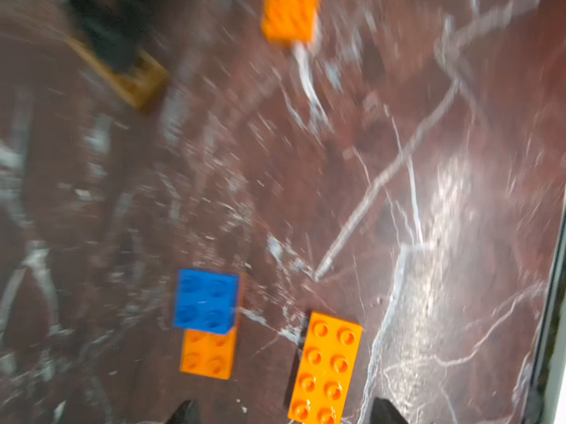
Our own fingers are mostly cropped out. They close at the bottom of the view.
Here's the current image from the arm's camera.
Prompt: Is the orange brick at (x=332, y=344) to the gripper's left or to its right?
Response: Right, no doubt.

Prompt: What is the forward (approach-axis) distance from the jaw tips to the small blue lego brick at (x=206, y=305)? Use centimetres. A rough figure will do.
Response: 8 centimetres along the approach axis.

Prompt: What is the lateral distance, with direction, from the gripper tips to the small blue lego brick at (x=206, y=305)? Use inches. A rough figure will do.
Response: Looks like 2 inches to the left.

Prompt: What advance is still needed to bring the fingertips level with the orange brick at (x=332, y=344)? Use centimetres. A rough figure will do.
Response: The orange brick at (x=332, y=344) is 8 centimetres ahead.

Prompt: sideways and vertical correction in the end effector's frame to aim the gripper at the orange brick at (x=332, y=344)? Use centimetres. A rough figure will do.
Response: You'd move 3 centimetres to the right and 5 centimetres down.

